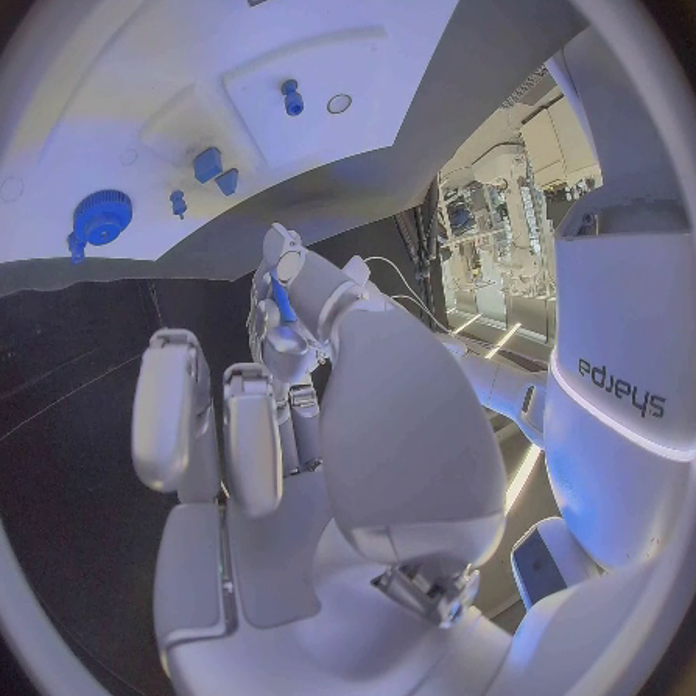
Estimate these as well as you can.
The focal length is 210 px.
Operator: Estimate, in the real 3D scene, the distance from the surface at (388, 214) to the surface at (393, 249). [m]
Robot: The surface at (393, 249) lies at a distance from the surface at (388, 214) of about 0.106 m.
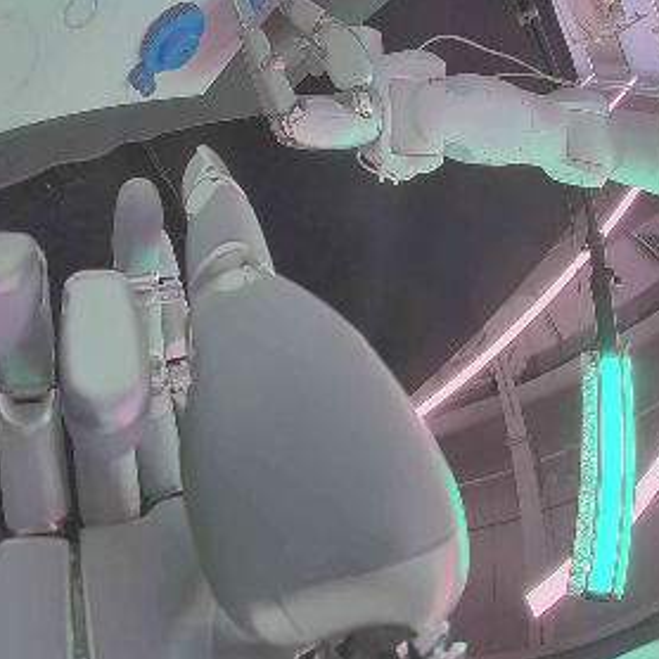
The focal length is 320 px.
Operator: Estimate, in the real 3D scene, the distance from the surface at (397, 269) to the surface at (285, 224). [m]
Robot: The surface at (285, 224) lies at a distance from the surface at (397, 269) of about 0.369 m.
